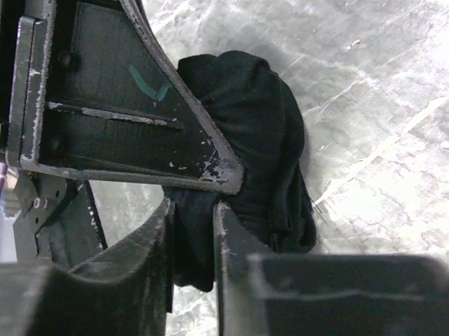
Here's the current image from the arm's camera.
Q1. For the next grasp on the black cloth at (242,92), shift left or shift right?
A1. Right

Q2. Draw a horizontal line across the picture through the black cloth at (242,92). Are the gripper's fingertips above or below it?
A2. Below

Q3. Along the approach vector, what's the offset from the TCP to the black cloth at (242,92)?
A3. 32 mm

